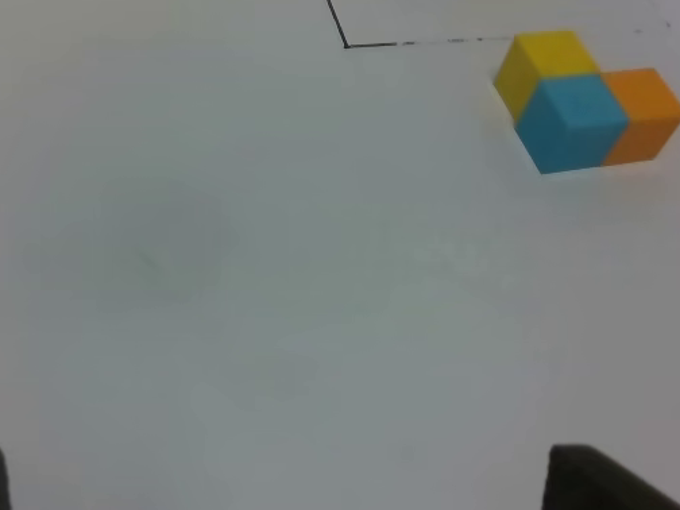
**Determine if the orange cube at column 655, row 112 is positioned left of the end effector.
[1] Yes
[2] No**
[2] No

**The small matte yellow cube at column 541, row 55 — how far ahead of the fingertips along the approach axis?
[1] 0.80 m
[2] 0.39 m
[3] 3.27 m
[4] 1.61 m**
[2] 0.39 m

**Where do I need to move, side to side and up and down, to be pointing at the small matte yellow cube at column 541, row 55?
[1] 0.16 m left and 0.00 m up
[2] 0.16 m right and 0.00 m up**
[2] 0.16 m right and 0.00 m up

